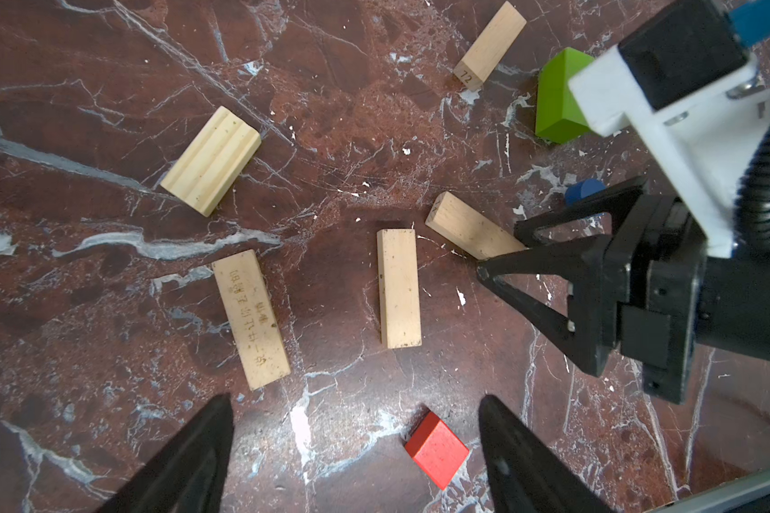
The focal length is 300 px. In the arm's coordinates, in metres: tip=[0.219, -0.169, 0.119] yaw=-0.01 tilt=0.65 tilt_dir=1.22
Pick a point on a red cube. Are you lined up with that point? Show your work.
Red cube: at (437, 450)
Spot straight below the gripper: (313, 348)
Error right in the picture ≈ 0.081 m
Error up in the picture ≈ -0.062 m
Picture right, in the arm's axes = (cos(yaw), sin(yaw)) = (cos(-0.01), sin(-0.01)) = (1.000, -0.010)
Picture up, in the arm's axes = (-sin(yaw), cos(yaw)) = (0.010, 1.000)
Move = error right · picture right + error up · picture up = 0.081 · (1.000, -0.010) + (-0.062) · (0.010, 1.000) = (0.080, -0.063) m
Goal = tip + move = (0.219, -0.169) + (0.080, -0.063) = (0.299, -0.232) m
Length of the move = √(0.080² + (-0.063)²) = 0.102 m
Lined up (within 0.02 m)? 0.102 ≥ 0.02, so no
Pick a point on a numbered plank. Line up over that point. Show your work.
Numbered plank: at (245, 298)
Spot straight below the gripper: (313, 348)
Error right in the picture ≈ -0.043 m
Error up in the picture ≈ 0.033 m
Picture right, in the arm's axes = (cos(yaw), sin(yaw)) = (cos(-0.01), sin(-0.01)) = (1.000, -0.010)
Picture up, in the arm's axes = (-sin(yaw), cos(yaw)) = (0.010, 1.000)
Move = error right · picture right + error up · picture up = -0.043 · (1.000, -0.010) + 0.033 · (0.010, 1.000) = (-0.043, 0.033) m
Goal = tip + move = (0.219, -0.169) + (-0.043, 0.033) = (0.176, -0.136) m
Length of the move = √((-0.043)² + 0.033²) = 0.054 m
Lined up already (within 0.02 m)? 0.054 ≥ 0.02, so no
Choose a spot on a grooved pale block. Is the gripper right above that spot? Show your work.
Grooved pale block: at (200, 178)
Spot straight below the gripper: (313, 348)
Error right in the picture ≈ -0.073 m
Error up in the picture ≈ 0.100 m
Picture right, in the arm's axes = (cos(yaw), sin(yaw)) = (cos(-0.01), sin(-0.01)) = (1.000, -0.010)
Picture up, in the arm's axes = (-sin(yaw), cos(yaw)) = (0.010, 1.000)
Move = error right · picture right + error up · picture up = -0.073 · (1.000, -0.010) + 0.100 · (0.010, 1.000) = (-0.072, 0.101) m
Goal = tip + move = (0.219, -0.169) + (-0.072, 0.101) = (0.147, -0.068) m
Length of the move = √((-0.072)² + 0.101²) = 0.124 m
Lined up (within 0.02 m)? 0.124 ≥ 0.02, so no
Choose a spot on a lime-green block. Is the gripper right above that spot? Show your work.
Lime-green block: at (560, 124)
Spot straight below the gripper: (313, 348)
Error right in the picture ≈ 0.194 m
Error up in the picture ≈ 0.161 m
Picture right, in the arm's axes = (cos(yaw), sin(yaw)) = (cos(-0.01), sin(-0.01)) = (1.000, -0.010)
Picture up, in the arm's axes = (-sin(yaw), cos(yaw)) = (0.010, 1.000)
Move = error right · picture right + error up · picture up = 0.194 · (1.000, -0.010) + 0.161 · (0.010, 1.000) = (0.196, 0.159) m
Goal = tip + move = (0.219, -0.169) + (0.196, 0.159) = (0.415, -0.010) m
Length of the move = √(0.196² + 0.159²) = 0.252 m
Lined up (within 0.02 m)? 0.252 ≥ 0.02, so no
